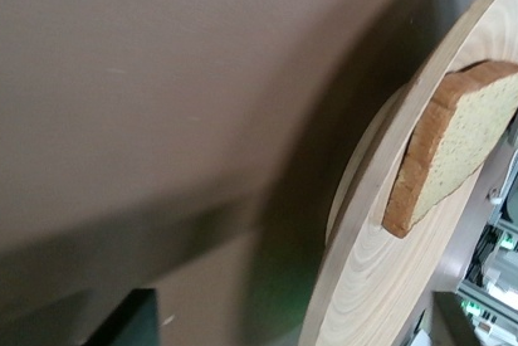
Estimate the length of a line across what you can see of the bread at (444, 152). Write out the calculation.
Real size ≈ 11.3 cm
Edge pixels: (396, 234), (499, 61)
Apparent size = √((499 - 396)² + (234 - 61)²) = 201 px
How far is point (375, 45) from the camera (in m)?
0.237
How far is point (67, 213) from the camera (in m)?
0.118
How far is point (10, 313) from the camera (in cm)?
11.5
